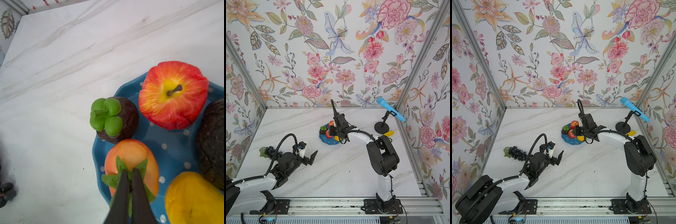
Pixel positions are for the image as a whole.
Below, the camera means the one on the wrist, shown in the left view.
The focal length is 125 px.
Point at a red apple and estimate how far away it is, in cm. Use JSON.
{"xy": [173, 95], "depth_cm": 11.2}
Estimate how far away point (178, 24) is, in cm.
21.0
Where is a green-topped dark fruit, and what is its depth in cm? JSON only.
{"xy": [113, 118], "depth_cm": 14.0}
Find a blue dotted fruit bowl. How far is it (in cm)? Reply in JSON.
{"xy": [173, 155], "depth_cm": 16.0}
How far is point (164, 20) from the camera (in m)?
0.223
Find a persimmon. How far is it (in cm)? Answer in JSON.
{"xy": [131, 153], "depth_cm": 11.0}
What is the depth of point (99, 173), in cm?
17.8
